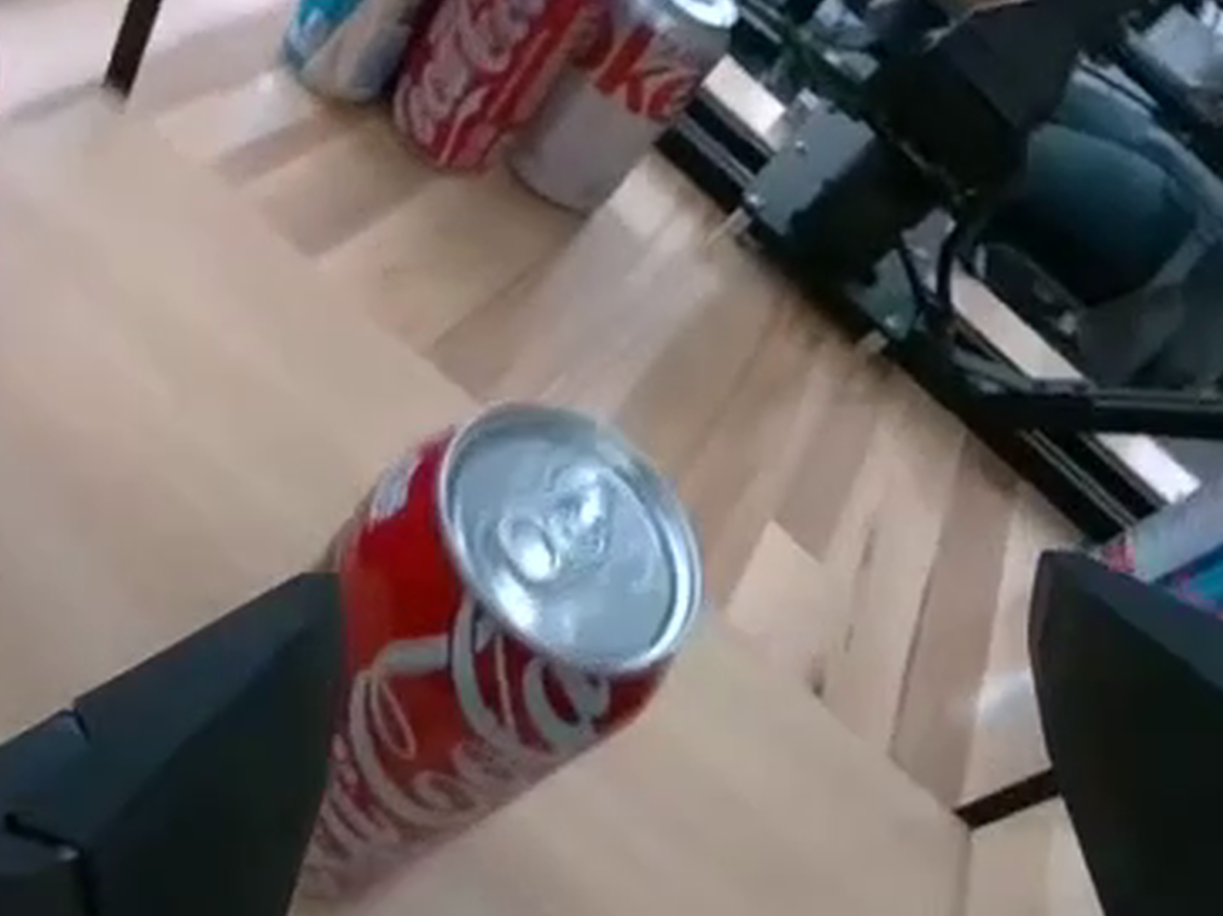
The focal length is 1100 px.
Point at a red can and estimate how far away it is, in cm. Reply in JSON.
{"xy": [513, 628], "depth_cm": 17.9}
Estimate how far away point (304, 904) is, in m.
0.257
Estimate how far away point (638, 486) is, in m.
0.212
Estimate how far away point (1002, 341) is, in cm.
75.0
